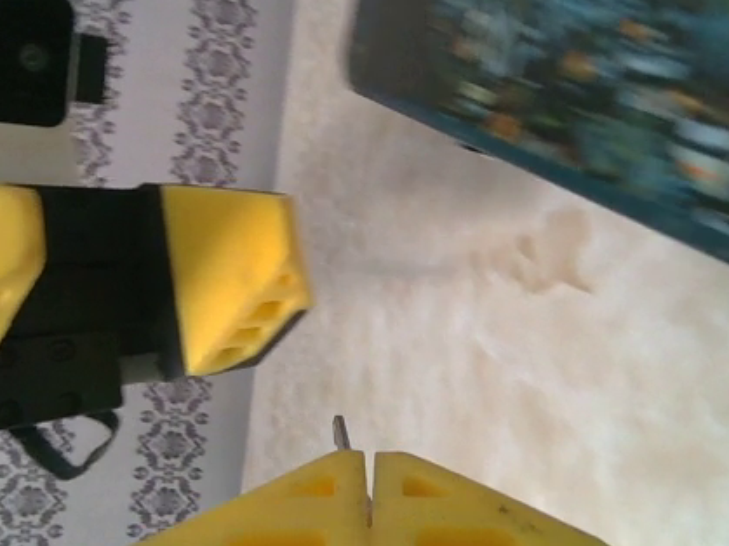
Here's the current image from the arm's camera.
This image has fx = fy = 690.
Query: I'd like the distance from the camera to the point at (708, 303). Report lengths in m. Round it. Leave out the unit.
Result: 0.15
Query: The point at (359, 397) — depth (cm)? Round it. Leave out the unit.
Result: 38
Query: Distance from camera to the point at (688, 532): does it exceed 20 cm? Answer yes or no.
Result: no
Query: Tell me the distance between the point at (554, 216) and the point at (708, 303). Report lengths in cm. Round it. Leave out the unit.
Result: 7
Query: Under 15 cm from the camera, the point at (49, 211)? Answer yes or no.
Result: no
